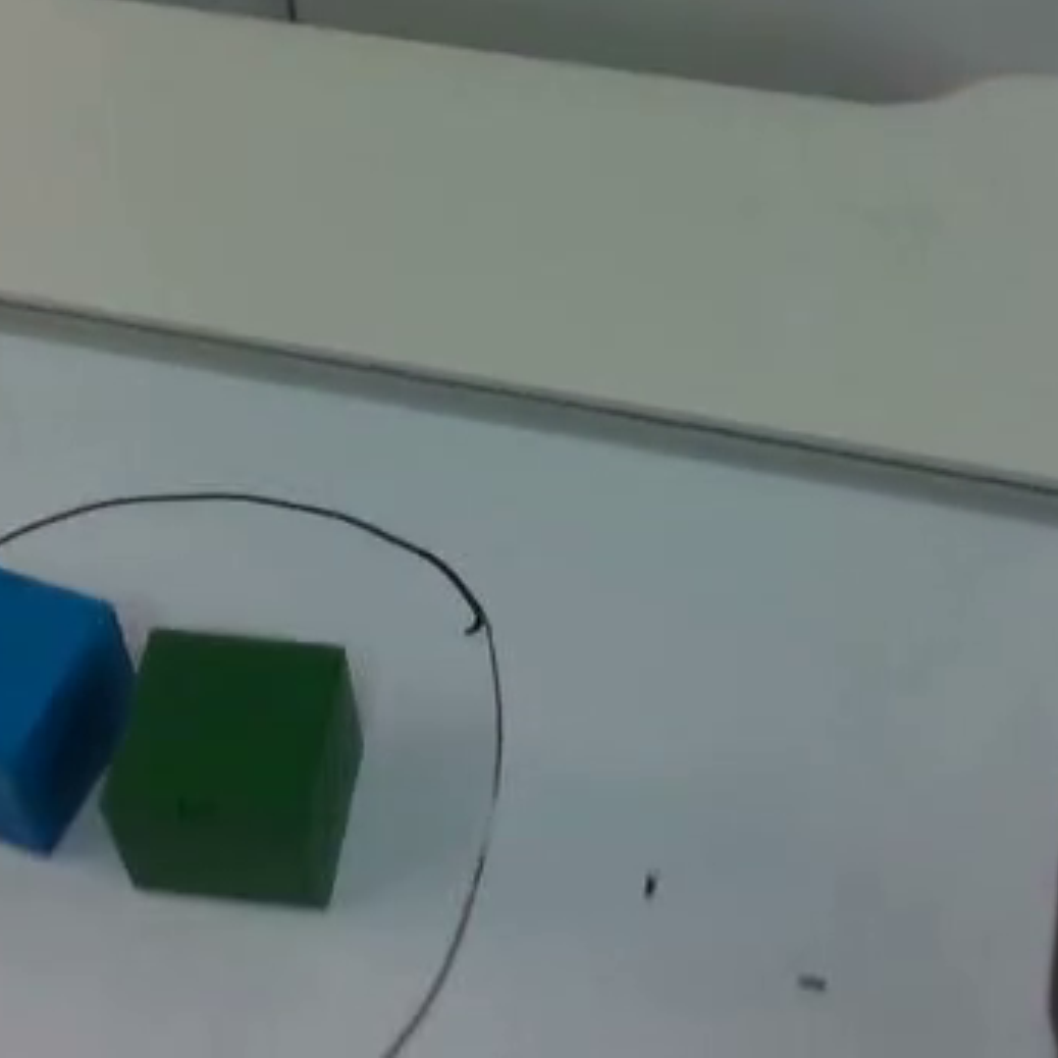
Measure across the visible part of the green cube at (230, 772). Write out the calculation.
Real span ≈ 6.3 cm
Edge pixels: (218, 893), (245, 638)
Apparent span = √((245 - 218)² + (893 - 638)²) = 256 px
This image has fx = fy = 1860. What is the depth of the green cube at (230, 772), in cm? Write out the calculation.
Depth = focal length × real span / apparent span = 1860 × 6.3 / 256 = 45.8 cm
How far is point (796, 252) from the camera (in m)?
0.619
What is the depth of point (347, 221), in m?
0.637
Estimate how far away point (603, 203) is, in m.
0.640
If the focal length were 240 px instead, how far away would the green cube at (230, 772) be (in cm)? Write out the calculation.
Depth = focal length × real span / apparent span = 240 × 6.3 / 256 = 5.9 cm
